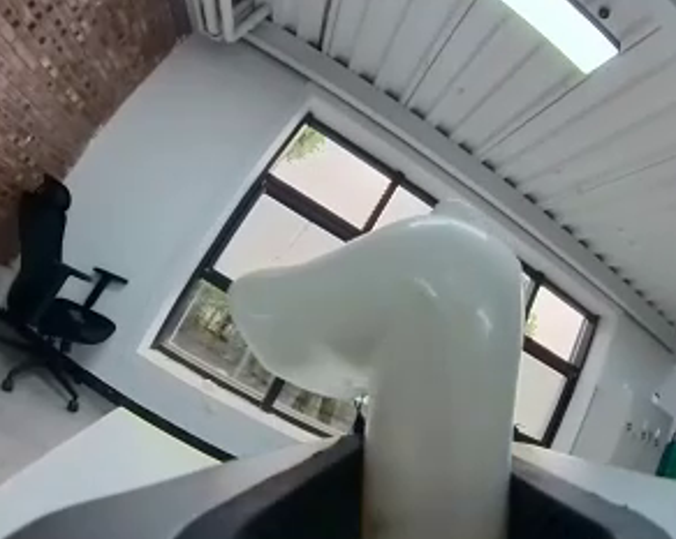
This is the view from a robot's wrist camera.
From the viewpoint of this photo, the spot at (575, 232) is 104.2 in away.
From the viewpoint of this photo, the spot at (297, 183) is 109.4 in away.
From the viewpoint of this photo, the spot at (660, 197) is 67.0 in away.
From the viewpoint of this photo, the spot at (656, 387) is 111.4 in away.
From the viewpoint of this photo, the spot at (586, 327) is 120.8 in away.
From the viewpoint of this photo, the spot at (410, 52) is 80.6 in away.
